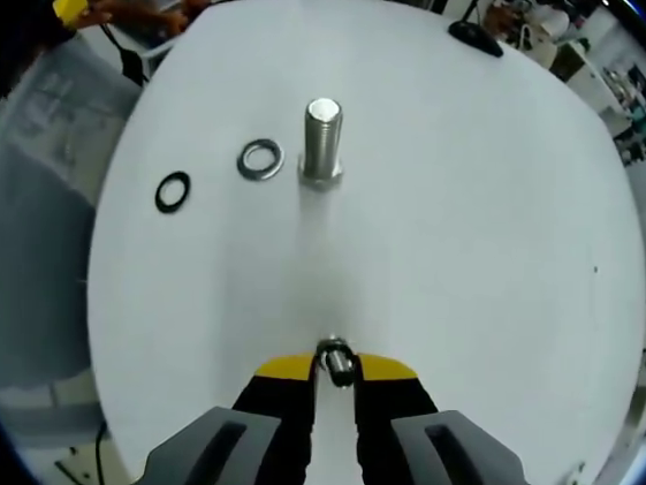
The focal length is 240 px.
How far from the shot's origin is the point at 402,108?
7.23 inches

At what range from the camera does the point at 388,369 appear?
0.09m

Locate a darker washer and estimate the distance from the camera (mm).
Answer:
(173, 192), 159 mm

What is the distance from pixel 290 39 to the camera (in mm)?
203

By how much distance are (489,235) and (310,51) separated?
0.25m

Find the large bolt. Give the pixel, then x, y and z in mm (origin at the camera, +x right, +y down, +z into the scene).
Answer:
(321,142), at (-1, -51, 118)

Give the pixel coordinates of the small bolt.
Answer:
[337, 361]

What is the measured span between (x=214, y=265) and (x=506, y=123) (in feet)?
1.04

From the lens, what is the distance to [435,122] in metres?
0.18

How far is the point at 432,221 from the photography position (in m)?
0.16

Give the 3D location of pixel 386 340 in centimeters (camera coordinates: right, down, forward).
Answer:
(4.0, 6.2, 14.2)

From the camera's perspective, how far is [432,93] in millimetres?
192

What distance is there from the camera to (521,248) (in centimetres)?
16.1

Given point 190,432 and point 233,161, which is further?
point 233,161

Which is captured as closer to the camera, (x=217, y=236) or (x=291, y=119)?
(x=217, y=236)

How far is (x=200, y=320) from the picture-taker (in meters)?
0.14

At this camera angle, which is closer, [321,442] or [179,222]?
[321,442]

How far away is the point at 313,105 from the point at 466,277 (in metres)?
0.15

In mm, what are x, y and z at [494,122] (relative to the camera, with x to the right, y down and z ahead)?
(184, -131, 192)

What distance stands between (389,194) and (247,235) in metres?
0.10
